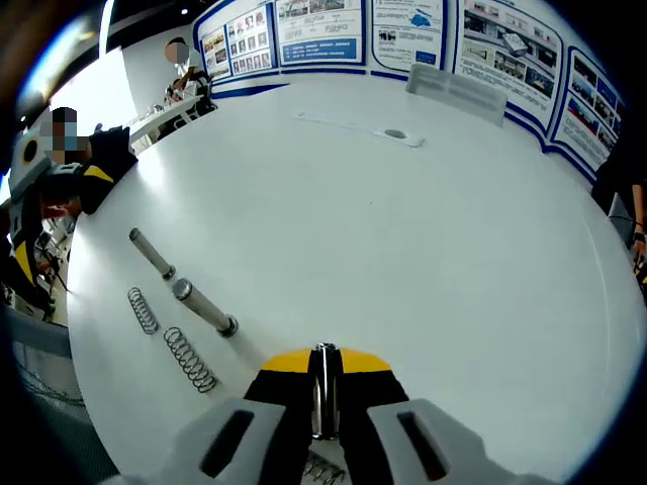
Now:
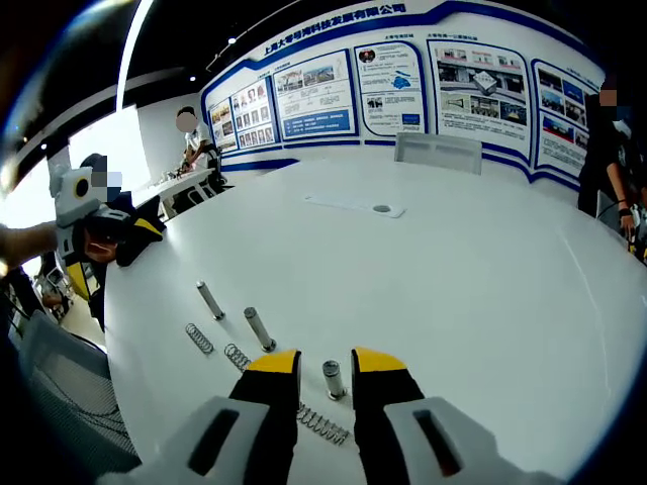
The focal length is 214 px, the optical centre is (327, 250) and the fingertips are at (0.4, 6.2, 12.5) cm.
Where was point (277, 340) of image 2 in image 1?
[238, 316]
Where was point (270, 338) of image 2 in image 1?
[226, 316]
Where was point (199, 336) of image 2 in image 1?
[143, 307]
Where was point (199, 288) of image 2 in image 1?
[133, 240]
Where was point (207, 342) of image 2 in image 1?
[152, 315]
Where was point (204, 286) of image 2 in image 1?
[140, 236]
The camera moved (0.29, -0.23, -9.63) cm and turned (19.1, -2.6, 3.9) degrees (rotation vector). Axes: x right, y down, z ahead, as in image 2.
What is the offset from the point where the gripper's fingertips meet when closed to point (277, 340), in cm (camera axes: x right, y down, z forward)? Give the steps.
In image 1: (238, 316)
Lens distortion: small
Without the rotation = (238, 316) rotated by (-19.1, 2.6, -3.9) degrees = (242, 412)
Shift in y = 412 - 340 = 72 px
Pixels from centre = 412 - 250 = 162 px
Depth = (focal length * move down - pixels from centre * move ahead) / shift = (214 * (-0.23) - 162 * (-9.63)) / 72 = (-49.22 - (-1560.06)) / 72 = 1510.84 / 72 = 21.0 cm
Right of the camera ~ -5.3 cm
Down from the camera ~ 9.6 cm
From the fingertips = (right, down, depth) - fingertips = (-5.3, 9.6, 21.0) - (0.4, 6.2, 12.5) = (-5.7, 3.4, 8.5) cm
Is that point where the fingertips would close? no
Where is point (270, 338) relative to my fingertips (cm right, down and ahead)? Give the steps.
In image 1: (226, 316)
Lens distortion: significant, but it mostly cancels in the depth
Without the rotation = (226, 316) rotated by (-19.1, 2.6, -3.9) degrees = (228, 412)
Shift in y = 412 - 338 = 74 px
Pixels from centre = 412 - 250 = 162 px
Depth = (focal length * move down - pixels from centre * move ahead) / shift = (214 * (-0.23) - 162 * (-9.63)) / 74 = (-49.22 - (-1560.06)) / 74 = 1510.84 / 74 = 20.4 cm
Right of the camera ~ -5.9 cm
Down from the camera ~ 9.3 cm
From the fingertips = (right, down, depth) - fingertips = (-5.9, 9.3, 20.4) - (0.4, 6.2, 12.5) = (-6.3, 3.1, 7.9) cm
Is that point where the fingertips would close? no
